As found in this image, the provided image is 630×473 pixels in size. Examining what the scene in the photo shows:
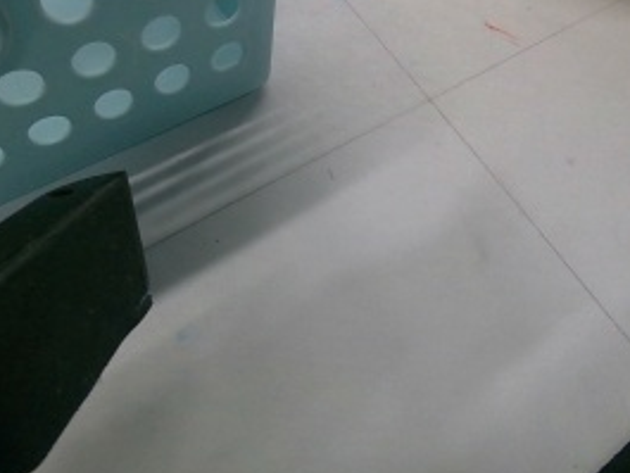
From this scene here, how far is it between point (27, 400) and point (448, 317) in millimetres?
97

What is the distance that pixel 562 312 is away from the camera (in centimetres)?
13.5

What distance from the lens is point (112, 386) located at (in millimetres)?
121

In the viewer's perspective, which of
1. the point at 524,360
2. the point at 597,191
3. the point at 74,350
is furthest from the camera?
the point at 597,191

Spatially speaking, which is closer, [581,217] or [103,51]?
[103,51]

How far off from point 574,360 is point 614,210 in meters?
0.050

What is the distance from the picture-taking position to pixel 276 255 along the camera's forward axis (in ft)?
0.447

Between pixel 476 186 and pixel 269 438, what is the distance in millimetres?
89

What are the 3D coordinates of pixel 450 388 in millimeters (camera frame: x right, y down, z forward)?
(34, 38, 125)

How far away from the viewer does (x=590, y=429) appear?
0.403 ft

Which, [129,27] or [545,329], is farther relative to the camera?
[545,329]

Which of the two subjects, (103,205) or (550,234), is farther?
(550,234)

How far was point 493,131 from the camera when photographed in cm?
15.7

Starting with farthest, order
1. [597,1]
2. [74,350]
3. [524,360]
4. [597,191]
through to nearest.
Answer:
1. [597,1]
2. [597,191]
3. [524,360]
4. [74,350]

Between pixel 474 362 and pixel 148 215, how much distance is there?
9.2 cm

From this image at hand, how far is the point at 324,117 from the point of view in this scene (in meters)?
0.155

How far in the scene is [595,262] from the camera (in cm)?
14.1

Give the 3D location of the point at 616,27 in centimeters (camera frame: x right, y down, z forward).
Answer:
(11.1, -7.7, 18.0)

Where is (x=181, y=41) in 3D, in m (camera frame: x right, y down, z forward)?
(-0.030, -0.044, 0.120)

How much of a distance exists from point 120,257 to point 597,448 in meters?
0.118

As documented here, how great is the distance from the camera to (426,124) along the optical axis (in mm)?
156

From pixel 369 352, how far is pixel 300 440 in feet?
0.086

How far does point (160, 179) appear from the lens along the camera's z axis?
0.468 feet
